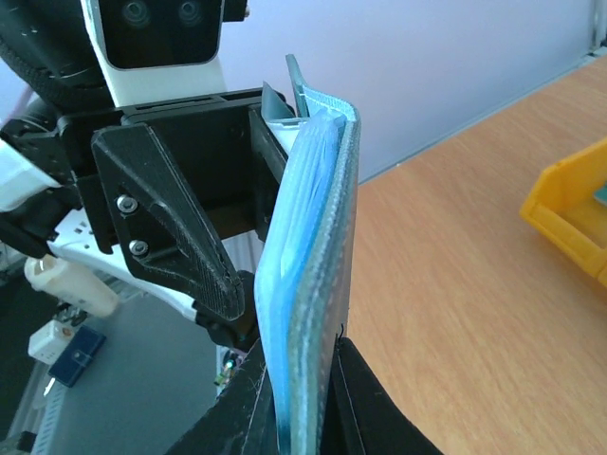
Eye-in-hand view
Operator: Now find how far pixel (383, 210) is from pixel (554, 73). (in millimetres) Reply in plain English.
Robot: The real-world distance between pixel (554, 73) and pixel (383, 210) is approximately 460 mm.
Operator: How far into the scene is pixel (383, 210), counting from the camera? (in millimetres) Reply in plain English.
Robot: The camera sees pixel (383, 210) at a depth of 636 mm.
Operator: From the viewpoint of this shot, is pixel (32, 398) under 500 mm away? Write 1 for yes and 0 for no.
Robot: 0
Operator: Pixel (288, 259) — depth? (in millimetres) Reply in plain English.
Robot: Looking through the camera, pixel (288, 259) is about 66 mm away.
